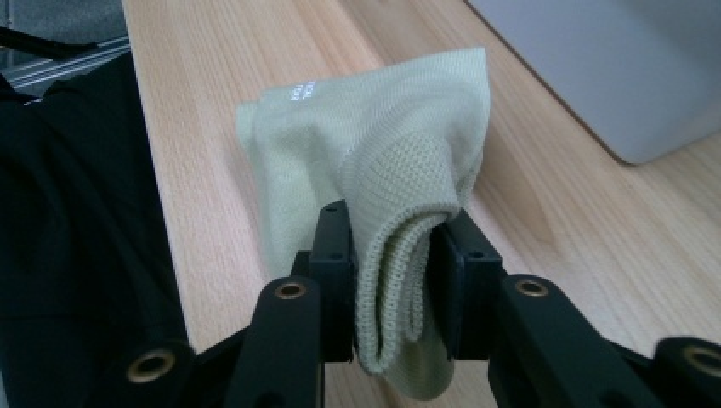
- For my depth test, please say which of the pale yellow-green knitted cloth seen at 374,162 and the spot at pixel 96,22 is the farther object. Tell me briefly. If something is missing from the image, reply 'None'.
- The spot at pixel 96,22 is more distant.
